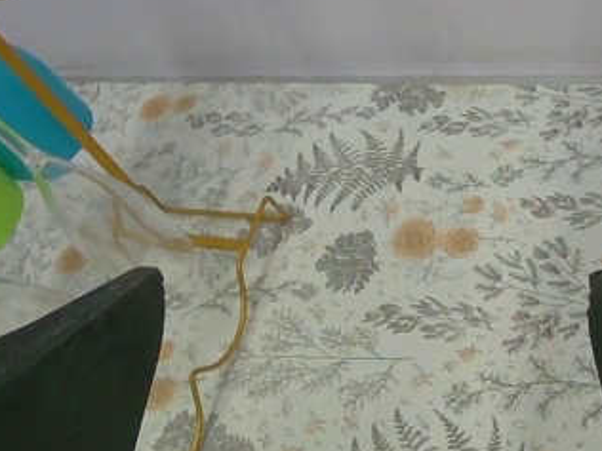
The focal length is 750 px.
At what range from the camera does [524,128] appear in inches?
25.91

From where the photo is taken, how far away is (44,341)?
0.107 meters

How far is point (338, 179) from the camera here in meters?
0.709

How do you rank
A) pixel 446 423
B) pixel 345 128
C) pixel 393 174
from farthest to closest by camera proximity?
1. pixel 345 128
2. pixel 393 174
3. pixel 446 423

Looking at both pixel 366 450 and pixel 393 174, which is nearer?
pixel 366 450

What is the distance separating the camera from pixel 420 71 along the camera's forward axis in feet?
2.454

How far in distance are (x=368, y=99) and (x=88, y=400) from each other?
0.663 metres

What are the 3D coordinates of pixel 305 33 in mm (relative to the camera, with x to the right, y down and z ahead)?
(6, -199, 767)

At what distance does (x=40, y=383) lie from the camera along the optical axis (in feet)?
0.331

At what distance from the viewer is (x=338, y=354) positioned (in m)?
0.603

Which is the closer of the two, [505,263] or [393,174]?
[505,263]

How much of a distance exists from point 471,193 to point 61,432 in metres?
0.567

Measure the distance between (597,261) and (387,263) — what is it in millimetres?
172

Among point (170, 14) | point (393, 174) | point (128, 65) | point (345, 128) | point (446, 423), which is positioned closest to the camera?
point (446, 423)

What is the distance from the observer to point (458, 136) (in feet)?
2.238

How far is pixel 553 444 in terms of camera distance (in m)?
0.498

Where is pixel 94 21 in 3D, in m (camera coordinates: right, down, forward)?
(-0.236, -0.236, 0.876)

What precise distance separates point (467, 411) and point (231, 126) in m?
0.415

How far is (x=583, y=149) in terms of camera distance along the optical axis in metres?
0.620

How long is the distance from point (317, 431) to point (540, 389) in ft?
0.558

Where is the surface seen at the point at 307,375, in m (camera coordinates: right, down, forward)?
(0.007, 0.120, 0.604)

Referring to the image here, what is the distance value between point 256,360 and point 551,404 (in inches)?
9.52

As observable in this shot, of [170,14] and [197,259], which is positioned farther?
[170,14]
